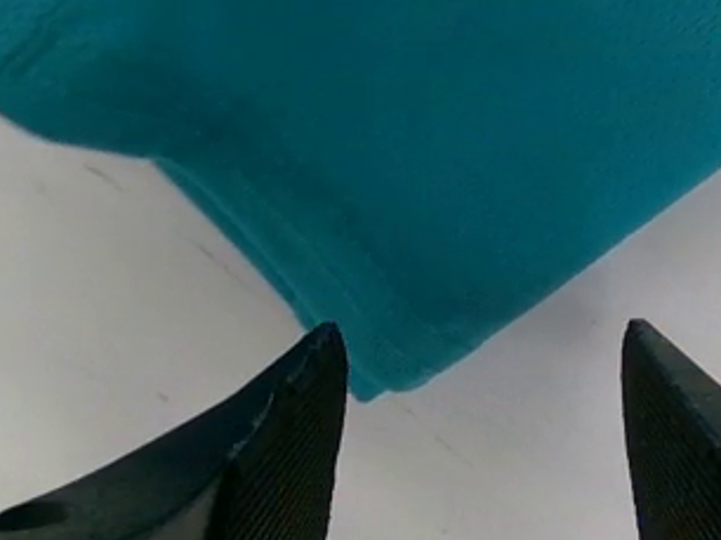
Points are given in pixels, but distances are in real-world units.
Distance, point (554, 112) to point (557, 392)? ~59 millimeters
Find which of point (554, 112) and point (241, 522) lies farther from the camera. Point (554, 112)
Please estimate how far point (691, 402) lies from point (241, 522). ~52 millimeters
What distance separates point (691, 402) from the camera? ~103 millimeters
How far back from the lens is point (361, 279)? ~157 millimeters
Would point (557, 392) be farther from the viewpoint than point (15, 298)? Return a boolean. False
How far is point (394, 416) from me, looking through this camera? ~188 millimeters
Distance of point (394, 416) relative to point (15, 298)? ~87 millimeters
